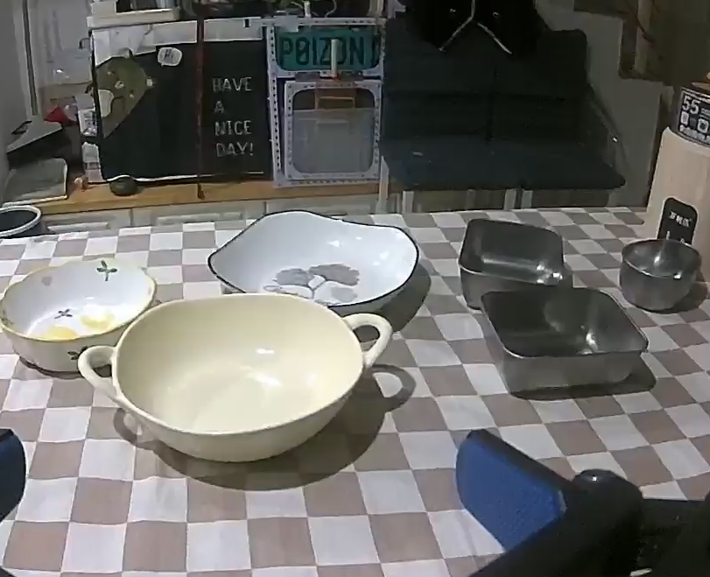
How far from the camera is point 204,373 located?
20.13 inches

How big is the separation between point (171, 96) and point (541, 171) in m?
1.269

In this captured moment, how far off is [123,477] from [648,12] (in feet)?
8.398

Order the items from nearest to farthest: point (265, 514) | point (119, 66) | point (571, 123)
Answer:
point (265, 514) → point (119, 66) → point (571, 123)

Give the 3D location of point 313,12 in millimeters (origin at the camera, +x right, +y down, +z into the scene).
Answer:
(-115, -934, 2083)

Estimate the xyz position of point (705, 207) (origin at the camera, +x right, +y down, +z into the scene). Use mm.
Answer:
(404, -88, 666)

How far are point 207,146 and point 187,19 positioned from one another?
1.495 feet

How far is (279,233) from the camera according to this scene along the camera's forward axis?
2.404 feet

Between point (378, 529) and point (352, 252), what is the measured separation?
0.369m

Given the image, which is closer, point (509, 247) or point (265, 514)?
point (265, 514)

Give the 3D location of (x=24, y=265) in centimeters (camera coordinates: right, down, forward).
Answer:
(-36.9, -2.6, 66.7)

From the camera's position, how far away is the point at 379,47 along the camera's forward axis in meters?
2.105

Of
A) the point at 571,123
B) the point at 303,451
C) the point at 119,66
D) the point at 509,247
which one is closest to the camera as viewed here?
the point at 303,451

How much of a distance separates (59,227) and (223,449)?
2025mm

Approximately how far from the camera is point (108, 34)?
1.985m

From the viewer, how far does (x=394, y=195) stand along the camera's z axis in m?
2.246

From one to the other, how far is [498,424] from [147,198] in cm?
195.9

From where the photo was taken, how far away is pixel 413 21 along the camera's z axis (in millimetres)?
2027

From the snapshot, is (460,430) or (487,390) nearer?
(460,430)

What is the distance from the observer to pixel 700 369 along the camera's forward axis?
54.5 cm

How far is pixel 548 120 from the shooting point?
2.260 m

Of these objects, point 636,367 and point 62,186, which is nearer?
point 636,367

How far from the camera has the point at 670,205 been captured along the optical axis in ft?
2.301
